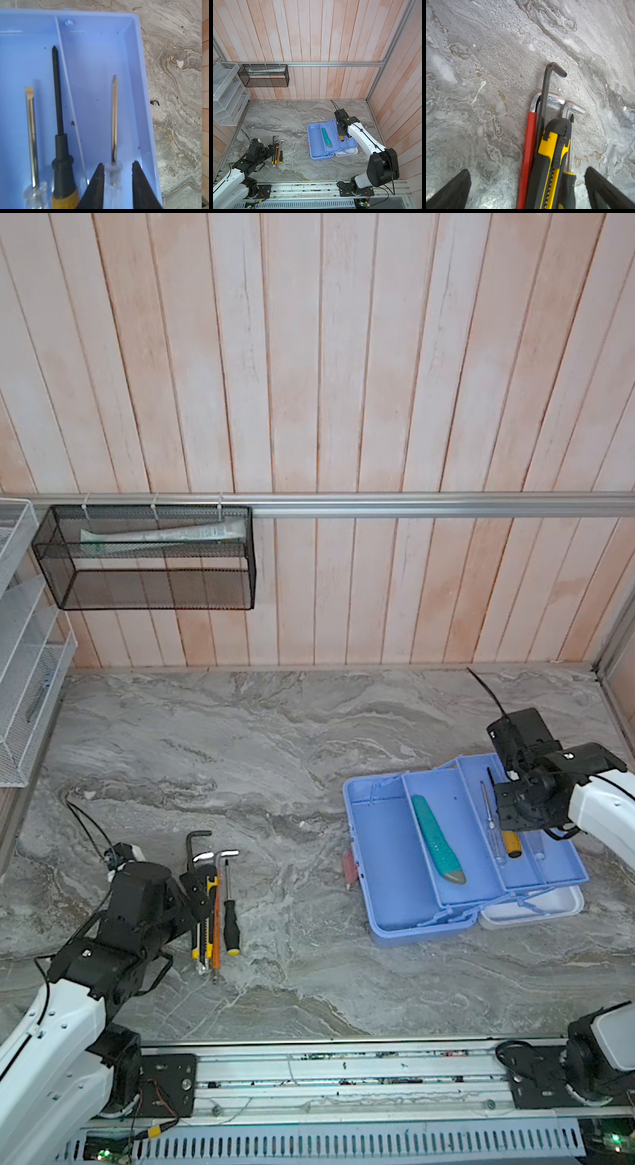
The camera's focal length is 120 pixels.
What is the Euclidean distance from the gripper fingertips to the flat-blade screwdriver located at [32, 126]?
(1) 7.2 centimeters (2) 10.3 centimeters
1

Horizontal and vertical move so the jaws point at the black-shafted screwdriver located at [60, 126]?
(1) 4.3 centimeters right and 2.9 centimeters up (2) 4.3 centimeters left and 2.9 centimeters down (3) 4.3 centimeters left and 2.9 centimeters up (4) 4.3 centimeters right and 2.9 centimeters down
3

